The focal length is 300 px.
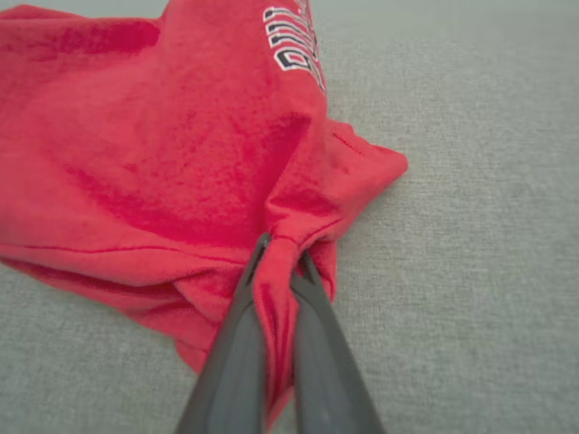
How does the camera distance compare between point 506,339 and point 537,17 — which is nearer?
point 506,339

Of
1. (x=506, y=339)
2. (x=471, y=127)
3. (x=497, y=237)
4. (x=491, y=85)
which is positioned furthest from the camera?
(x=491, y=85)

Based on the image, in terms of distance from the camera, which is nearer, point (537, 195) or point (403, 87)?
point (537, 195)

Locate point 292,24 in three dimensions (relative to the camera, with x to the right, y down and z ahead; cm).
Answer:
(0.1, -7.7, 11.8)

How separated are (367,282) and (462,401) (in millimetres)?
49

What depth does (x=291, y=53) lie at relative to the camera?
11.3 cm

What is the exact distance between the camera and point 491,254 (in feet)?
0.43

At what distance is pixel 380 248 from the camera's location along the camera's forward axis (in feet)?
0.44

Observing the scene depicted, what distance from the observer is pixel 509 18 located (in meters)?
0.29

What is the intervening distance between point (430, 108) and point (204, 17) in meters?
0.14

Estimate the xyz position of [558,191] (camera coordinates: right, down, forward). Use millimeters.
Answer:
(128, -12, 148)

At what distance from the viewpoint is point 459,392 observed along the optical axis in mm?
103

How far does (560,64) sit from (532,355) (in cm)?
23.6

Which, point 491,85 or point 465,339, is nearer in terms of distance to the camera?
point 465,339

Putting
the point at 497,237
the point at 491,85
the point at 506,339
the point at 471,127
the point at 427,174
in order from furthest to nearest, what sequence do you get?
the point at 491,85 → the point at 471,127 → the point at 427,174 → the point at 497,237 → the point at 506,339

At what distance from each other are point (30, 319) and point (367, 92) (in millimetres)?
230

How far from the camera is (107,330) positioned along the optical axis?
12.0 centimetres

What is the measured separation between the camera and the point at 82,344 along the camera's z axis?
0.12 m

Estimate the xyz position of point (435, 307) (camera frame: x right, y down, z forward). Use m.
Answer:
(0.056, 0.035, 0.119)

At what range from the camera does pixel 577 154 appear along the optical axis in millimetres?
163

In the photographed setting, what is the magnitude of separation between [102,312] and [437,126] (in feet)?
0.67

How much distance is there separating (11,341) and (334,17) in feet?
1.21

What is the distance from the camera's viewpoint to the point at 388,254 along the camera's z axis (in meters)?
0.13
